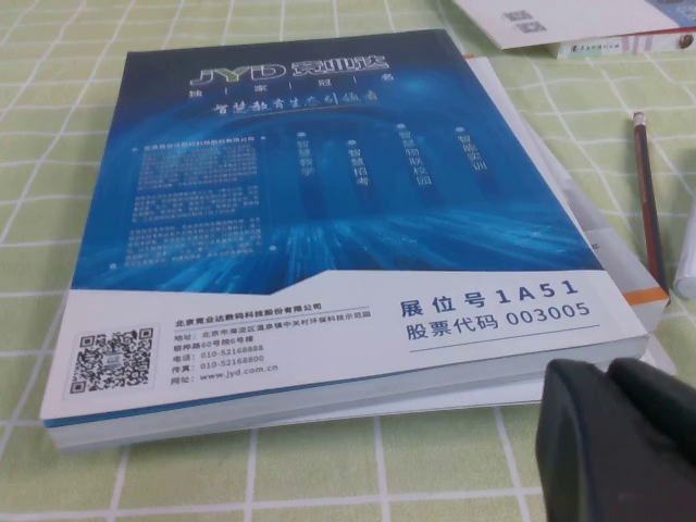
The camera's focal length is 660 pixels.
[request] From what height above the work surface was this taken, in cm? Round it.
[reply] 22 centimeters
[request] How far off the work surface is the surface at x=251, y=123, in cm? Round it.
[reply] 4 centimeters
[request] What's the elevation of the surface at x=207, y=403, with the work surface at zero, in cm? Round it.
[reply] 3 centimeters
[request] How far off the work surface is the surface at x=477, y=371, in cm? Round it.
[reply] 3 centimeters
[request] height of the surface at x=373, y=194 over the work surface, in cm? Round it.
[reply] 4 centimeters
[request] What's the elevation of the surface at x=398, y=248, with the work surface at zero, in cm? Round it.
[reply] 4 centimeters
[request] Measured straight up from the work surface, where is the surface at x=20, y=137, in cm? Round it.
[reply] 0 centimeters
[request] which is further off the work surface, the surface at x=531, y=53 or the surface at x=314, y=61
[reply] the surface at x=314, y=61
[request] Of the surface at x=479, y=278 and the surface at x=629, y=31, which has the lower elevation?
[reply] the surface at x=629, y=31
